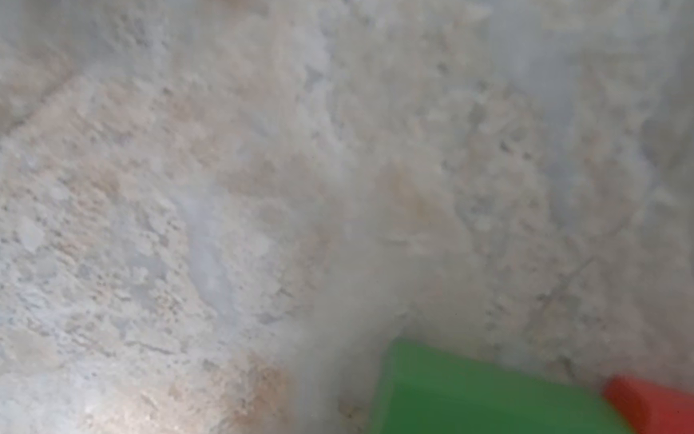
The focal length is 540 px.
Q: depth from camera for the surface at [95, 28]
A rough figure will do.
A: The camera is 3 in from the surface at [95, 28].
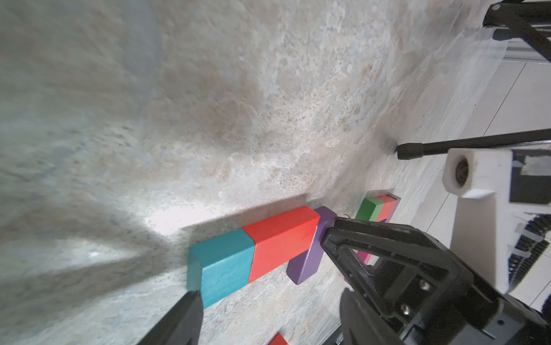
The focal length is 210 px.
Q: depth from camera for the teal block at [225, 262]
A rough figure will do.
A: The camera is 4 in from the teal block at [225, 262].
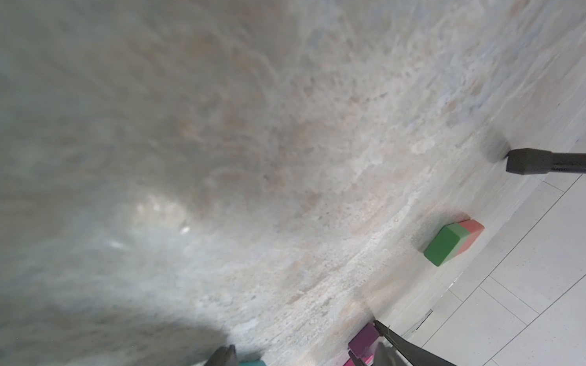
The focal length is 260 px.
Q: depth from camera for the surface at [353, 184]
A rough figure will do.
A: The camera is 3 in from the surface at [353, 184].
